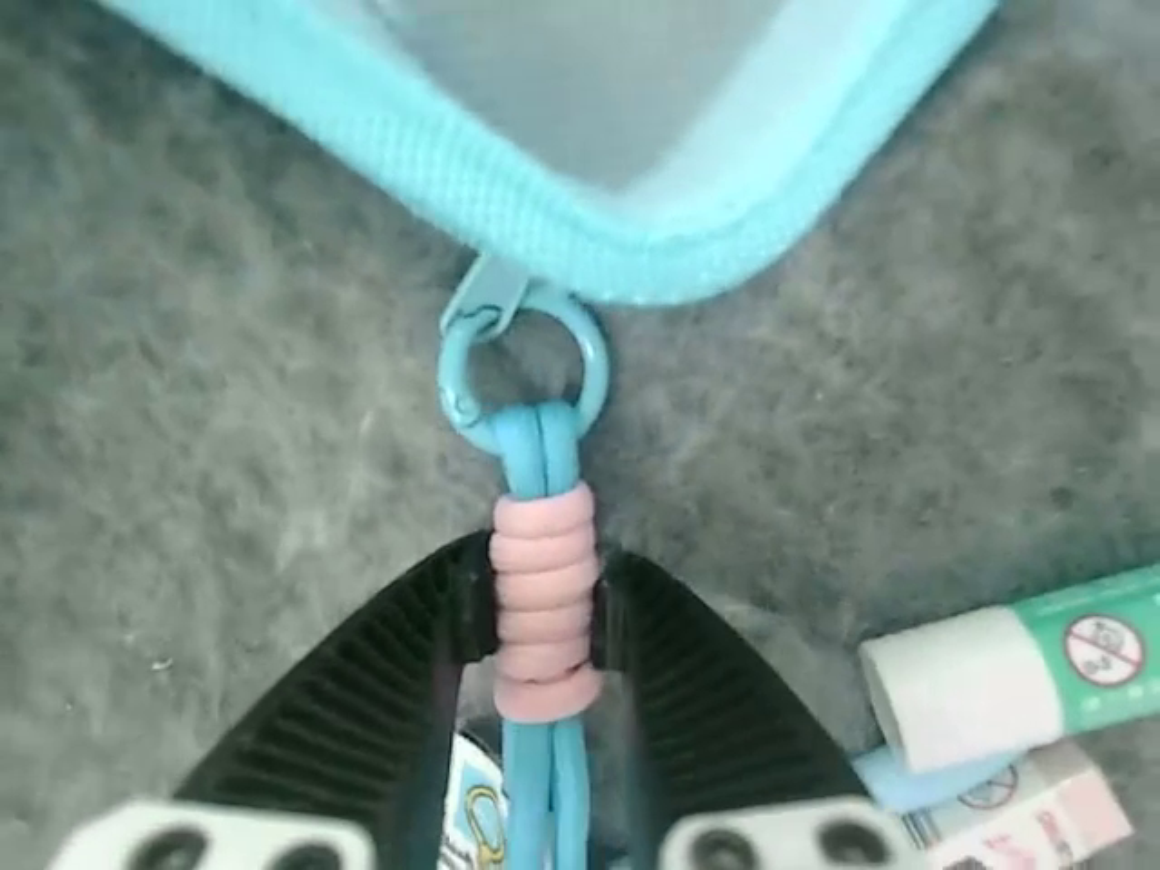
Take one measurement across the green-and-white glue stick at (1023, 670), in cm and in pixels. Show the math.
Physical size ~ 2.1 cm
Endpoints: (1007, 605), (1043, 744)
Size in the image = sqrt((1043 - 1007)**2 + (744 - 605)**2) = 144 px
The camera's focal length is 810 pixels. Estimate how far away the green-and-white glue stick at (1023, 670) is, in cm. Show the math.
Distance from the camera = focal length * physical size / size in the image = 810 * 2.1 / 144 = 11.8 cm
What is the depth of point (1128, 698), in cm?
11.6
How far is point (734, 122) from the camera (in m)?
0.102
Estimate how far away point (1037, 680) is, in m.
0.117
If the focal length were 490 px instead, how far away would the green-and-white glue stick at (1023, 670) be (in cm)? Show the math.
Distance from the camera = focal length * physical size / size in the image = 490 * 2.1 / 144 = 7.1 cm
